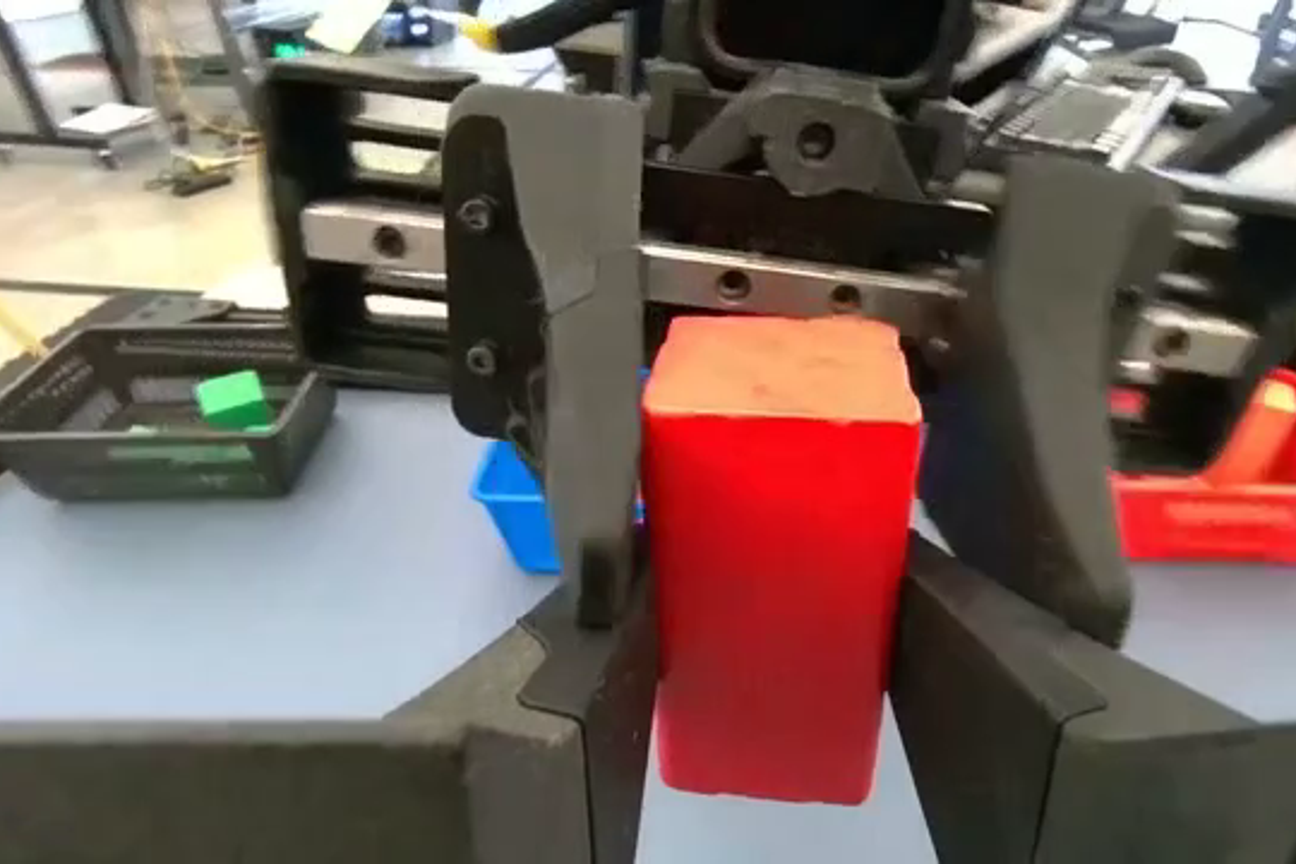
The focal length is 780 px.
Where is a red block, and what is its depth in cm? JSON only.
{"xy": [781, 406], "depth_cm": 8.1}
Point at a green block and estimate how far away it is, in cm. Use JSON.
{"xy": [234, 399], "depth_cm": 43.2}
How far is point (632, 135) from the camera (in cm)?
10.2
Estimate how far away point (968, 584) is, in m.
0.086
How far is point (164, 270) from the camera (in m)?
2.687
